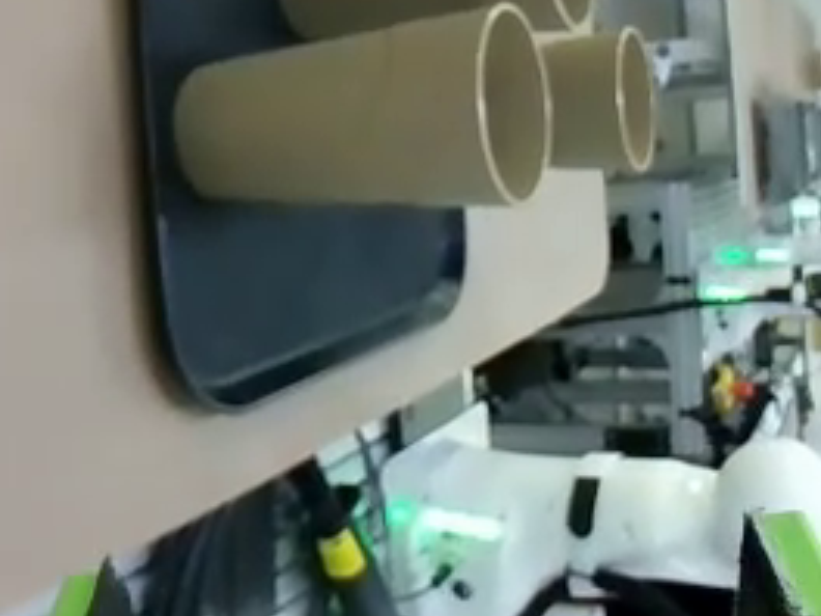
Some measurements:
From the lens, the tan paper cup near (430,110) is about 45.0 cm away.
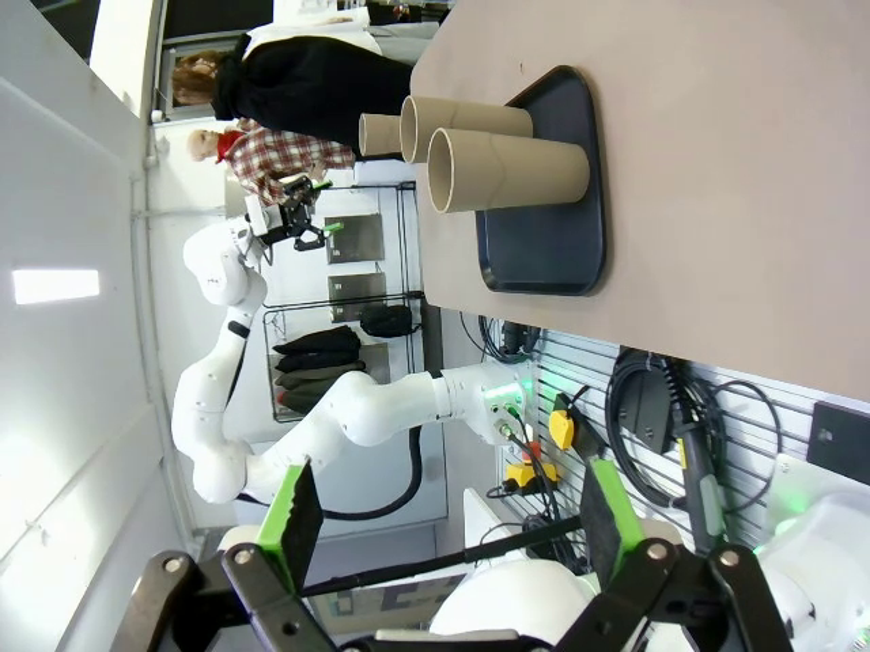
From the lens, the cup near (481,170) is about 44.2 cm away.
